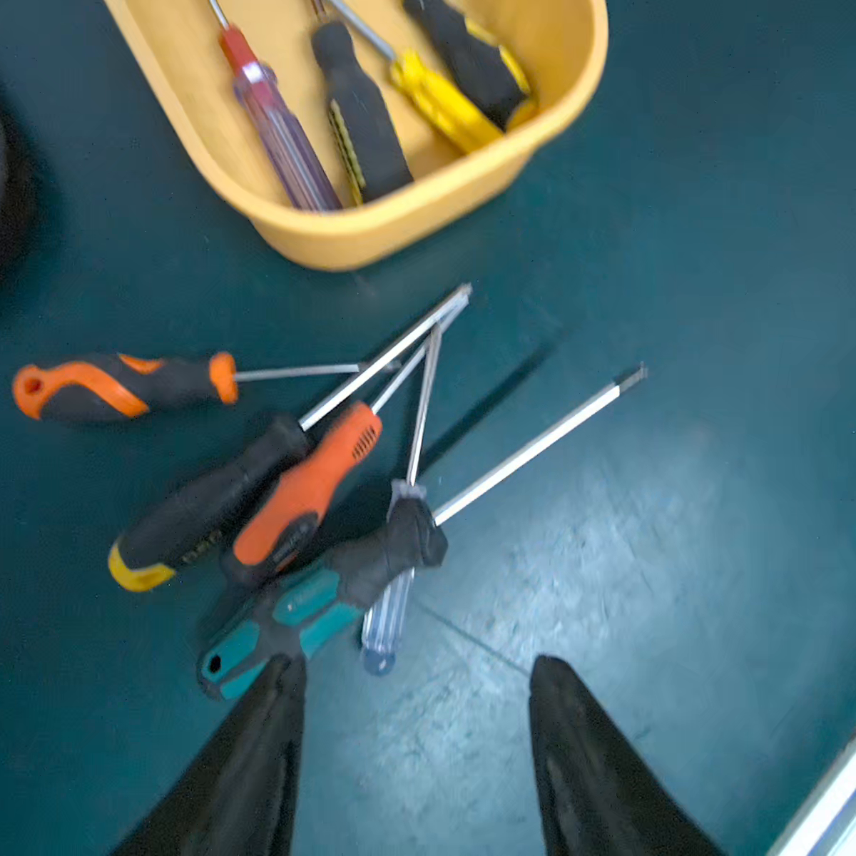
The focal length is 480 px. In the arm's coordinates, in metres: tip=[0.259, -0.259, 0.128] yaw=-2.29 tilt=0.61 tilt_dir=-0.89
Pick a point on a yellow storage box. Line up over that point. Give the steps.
Yellow storage box: pixel (551, 33)
Spot straight below the gripper: (392, 590)
Offset right in the image: about 0.064 m
Offset up in the image: about 0.211 m
Image right, in the arm's axes = (cos(yaw), sin(yaw)) = (cos(-2.29), sin(-2.29)) = (-0.659, -0.752)
Image up, in the arm's axes = (-sin(yaw), cos(yaw)) = (0.752, -0.659)
Move = offset right * image right + offset up * image up = 0.064 * (-0.659, -0.752) + 0.211 * (0.752, -0.659) = (0.116, -0.187) m
New position = tip + move = (0.259, -0.259) + (0.116, -0.187) = (0.375, -0.446) m
Distance to move = sqrt(0.116^2 + (-0.187)^2) = 0.220 m
Lined up before the move (within 0.02 m)? 0.220 >= 0.02, so no
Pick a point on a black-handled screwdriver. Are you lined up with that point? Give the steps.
Black-handled screwdriver: pixel (362, 123)
Spot straight below the gripper: (392, 590)
Offset right in the image: about -0.014 m
Offset up in the image: about 0.182 m
Image right, in the arm's axes = (cos(yaw), sin(yaw)) = (cos(-2.29), sin(-2.29)) = (-0.659, -0.752)
Image up, in the arm's axes = (-sin(yaw), cos(yaw)) = (0.752, -0.659)
Move = offset right * image right + offset up * image up = -0.014 * (-0.659, -0.752) + 0.182 * (0.752, -0.659) = (0.146, -0.109) m
New position = tip + move = (0.259, -0.259) + (0.146, -0.109) = (0.405, -0.368) m
Distance to move = sqrt(0.146^2 + (-0.109)^2) = 0.182 m
Lined up (within 0.02 m)? 0.182 >= 0.02, so no
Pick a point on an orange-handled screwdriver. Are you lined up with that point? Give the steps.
Orange-handled screwdriver: pixel (100, 387)
Spot straight below the gripper: (392, 590)
Offset right in the image: about -0.113 m
Offset up in the image: about 0.073 m
Image right, in the arm's axes = (cos(yaw), sin(yaw)) = (cos(-2.29), sin(-2.29)) = (-0.659, -0.752)
Image up, in the arm's axes = (-sin(yaw), cos(yaw)) = (0.752, -0.659)
Move = offset right * image right + offset up * image up = -0.113 * (-0.659, -0.752) + 0.073 * (0.752, -0.659) = (0.129, 0.037) m
New position = tip + move = (0.259, -0.259) + (0.129, 0.037) = (0.388, -0.222) m
Distance to move = sqrt(0.129^2 + 0.037^2) = 0.134 m
Lined up (within 0.02 m)? 0.134 >= 0.02, so no
